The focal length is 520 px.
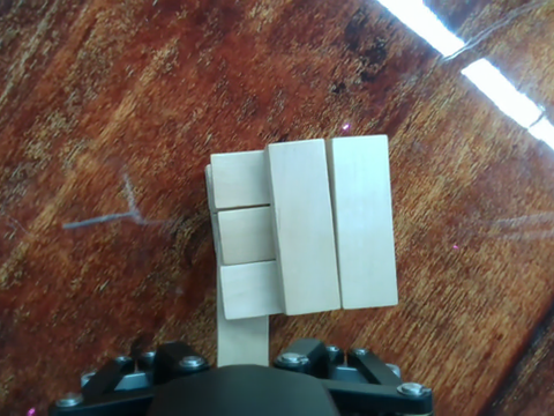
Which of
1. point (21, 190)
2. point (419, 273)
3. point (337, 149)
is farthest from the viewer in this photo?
point (419, 273)

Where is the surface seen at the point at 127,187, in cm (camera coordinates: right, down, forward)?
(-9.2, -1.2, 31.7)

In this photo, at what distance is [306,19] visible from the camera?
33.3 cm

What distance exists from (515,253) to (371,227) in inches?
6.77

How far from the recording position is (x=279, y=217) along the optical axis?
22.7cm

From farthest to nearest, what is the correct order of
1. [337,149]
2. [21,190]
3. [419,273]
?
1. [419,273]
2. [21,190]
3. [337,149]

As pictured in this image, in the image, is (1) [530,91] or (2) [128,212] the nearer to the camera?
(2) [128,212]

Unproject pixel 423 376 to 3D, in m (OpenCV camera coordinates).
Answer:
(0.095, 0.109, 0.347)

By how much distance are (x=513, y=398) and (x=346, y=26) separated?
0.27 metres

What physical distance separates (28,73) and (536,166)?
33.0 centimetres

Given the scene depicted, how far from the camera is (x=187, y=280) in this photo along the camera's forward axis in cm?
32.3

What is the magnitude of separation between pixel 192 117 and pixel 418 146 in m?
0.15

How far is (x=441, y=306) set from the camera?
0.35 metres

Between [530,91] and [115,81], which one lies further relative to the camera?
[530,91]

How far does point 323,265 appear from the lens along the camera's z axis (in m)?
0.23

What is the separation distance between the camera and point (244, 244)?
239 millimetres

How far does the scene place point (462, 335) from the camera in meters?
0.35

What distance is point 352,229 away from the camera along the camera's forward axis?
0.758 ft

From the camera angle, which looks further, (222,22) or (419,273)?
(419,273)

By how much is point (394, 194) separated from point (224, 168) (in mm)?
146

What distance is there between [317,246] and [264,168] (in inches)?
1.70

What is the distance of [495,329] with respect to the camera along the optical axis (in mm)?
355

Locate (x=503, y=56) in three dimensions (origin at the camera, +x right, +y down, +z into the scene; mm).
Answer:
(150, -100, 354)
